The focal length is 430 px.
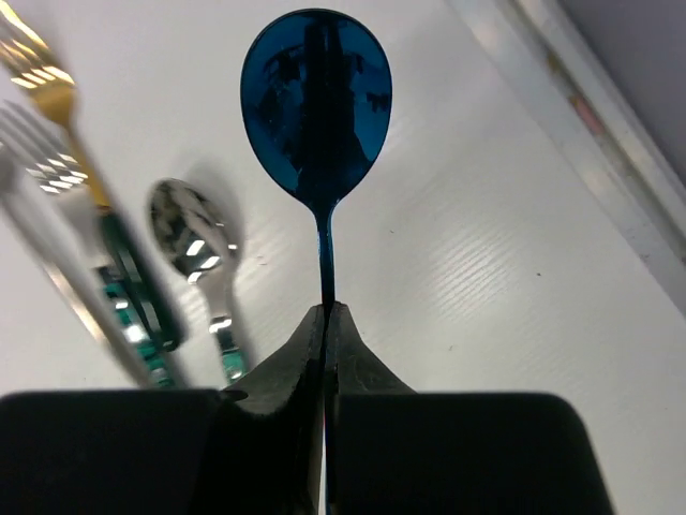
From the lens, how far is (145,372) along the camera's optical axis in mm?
251

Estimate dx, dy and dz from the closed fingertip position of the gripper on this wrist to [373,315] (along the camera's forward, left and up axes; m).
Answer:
(0.091, -0.021, -0.012)

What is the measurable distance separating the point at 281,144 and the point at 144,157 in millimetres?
139

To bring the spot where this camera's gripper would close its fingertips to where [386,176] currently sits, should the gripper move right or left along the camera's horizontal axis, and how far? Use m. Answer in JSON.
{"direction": "right", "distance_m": 0.027}

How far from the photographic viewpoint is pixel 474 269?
0.232 m

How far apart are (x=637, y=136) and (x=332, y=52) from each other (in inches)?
7.33

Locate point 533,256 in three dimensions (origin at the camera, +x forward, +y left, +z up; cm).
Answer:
(23.0, -10.2, 0.2)

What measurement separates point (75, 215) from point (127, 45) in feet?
0.308

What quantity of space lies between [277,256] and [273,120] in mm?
124

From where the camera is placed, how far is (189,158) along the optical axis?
0.224m

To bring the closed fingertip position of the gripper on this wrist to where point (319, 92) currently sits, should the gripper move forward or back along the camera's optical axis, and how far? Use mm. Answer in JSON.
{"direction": "back", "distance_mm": 35}

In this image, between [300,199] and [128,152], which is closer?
[300,199]

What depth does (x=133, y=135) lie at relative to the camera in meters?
0.222

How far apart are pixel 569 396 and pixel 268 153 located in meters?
0.227

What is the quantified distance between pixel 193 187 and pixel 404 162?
111 mm

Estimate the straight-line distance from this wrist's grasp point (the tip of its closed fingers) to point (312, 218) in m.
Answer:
0.091

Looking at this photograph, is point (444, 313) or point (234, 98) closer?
point (234, 98)

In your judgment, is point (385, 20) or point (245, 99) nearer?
point (245, 99)

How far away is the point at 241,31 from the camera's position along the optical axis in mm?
209

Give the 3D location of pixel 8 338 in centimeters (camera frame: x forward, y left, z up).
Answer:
(25.0, 20.1, -4.6)

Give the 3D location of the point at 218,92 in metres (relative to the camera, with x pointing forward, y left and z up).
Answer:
(0.216, 0.065, 0.086)

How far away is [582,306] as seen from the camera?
0.770ft

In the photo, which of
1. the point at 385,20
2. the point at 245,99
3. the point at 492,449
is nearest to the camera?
the point at 492,449

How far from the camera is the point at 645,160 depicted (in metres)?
0.218

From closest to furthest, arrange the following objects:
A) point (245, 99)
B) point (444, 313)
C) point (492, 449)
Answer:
1. point (492, 449)
2. point (245, 99)
3. point (444, 313)

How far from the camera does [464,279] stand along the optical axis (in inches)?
9.20

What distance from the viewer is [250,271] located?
0.776 ft
